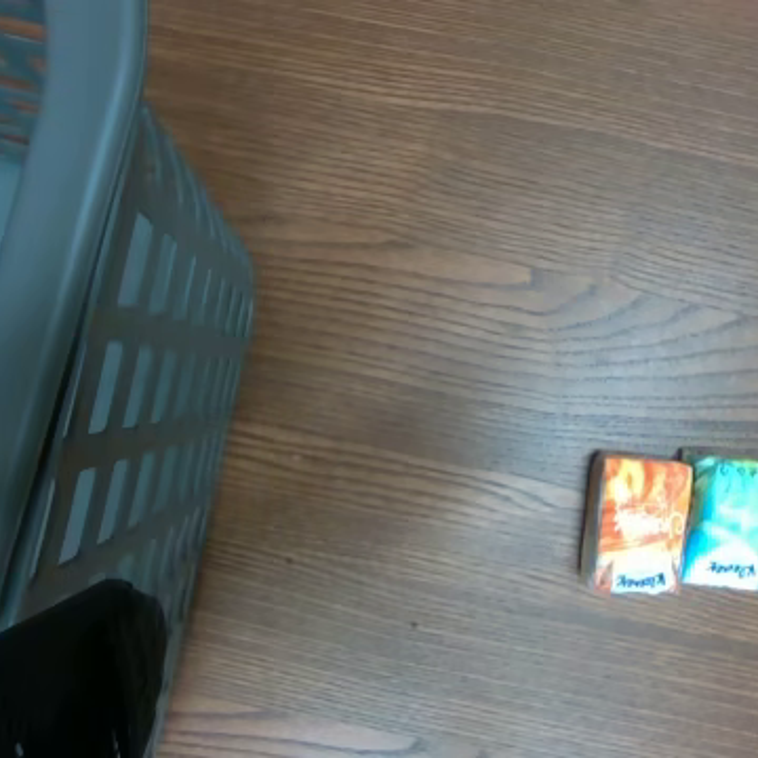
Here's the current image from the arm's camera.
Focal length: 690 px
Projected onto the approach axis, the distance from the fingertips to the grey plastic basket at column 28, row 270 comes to 41mm.
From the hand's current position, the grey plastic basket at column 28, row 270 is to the left.
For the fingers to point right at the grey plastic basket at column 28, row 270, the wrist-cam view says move up.
